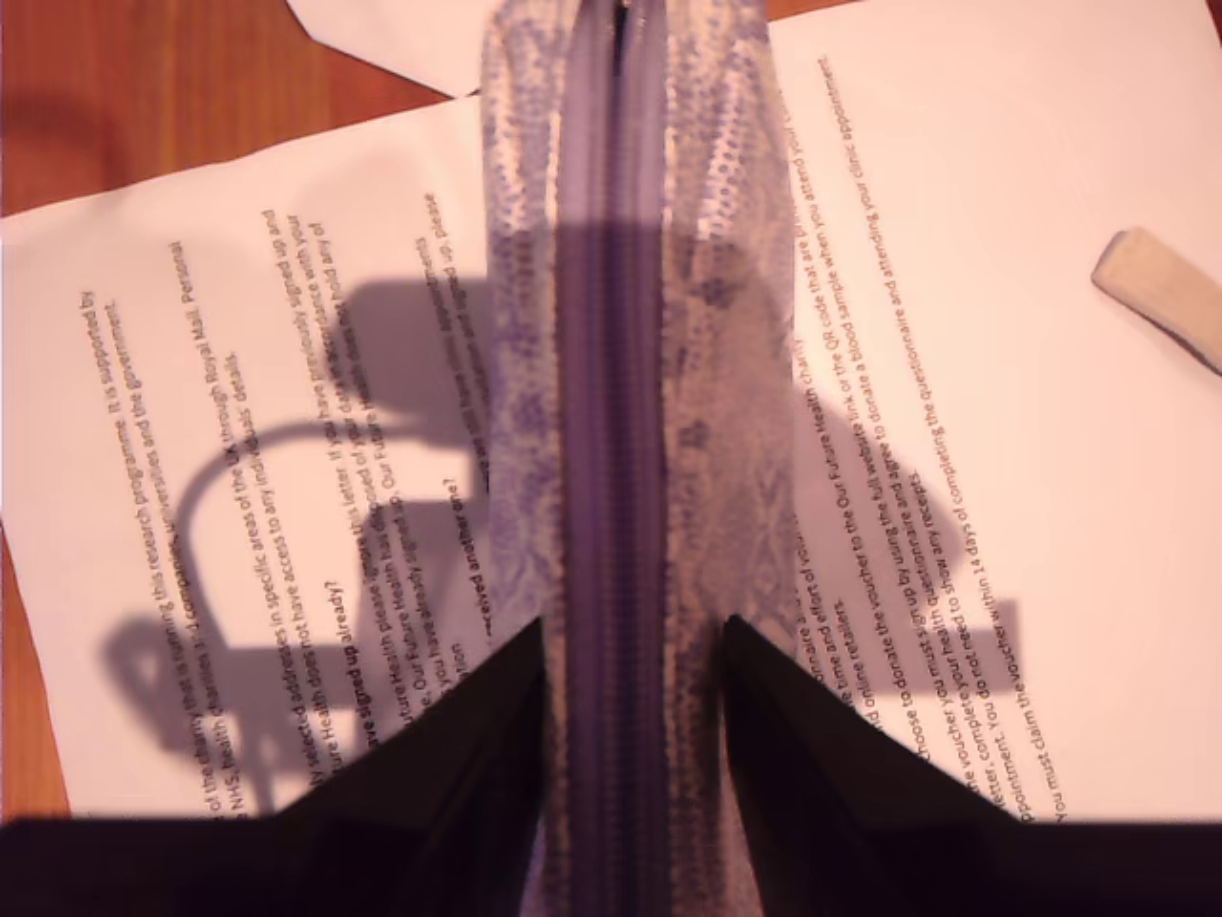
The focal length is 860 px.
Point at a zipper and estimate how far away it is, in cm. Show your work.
Pixel: (608, 247)
Endpoints: (565, 458), (664, 458)
Span in the image = 664 - 565 = 99 px
True span ≈ 1.2 cm
Depth = focal length · true span / span in the image = 860 · 1.2 / 99 = 10.4 cm
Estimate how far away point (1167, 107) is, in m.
0.21
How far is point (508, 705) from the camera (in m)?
0.10
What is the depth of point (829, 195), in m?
0.20
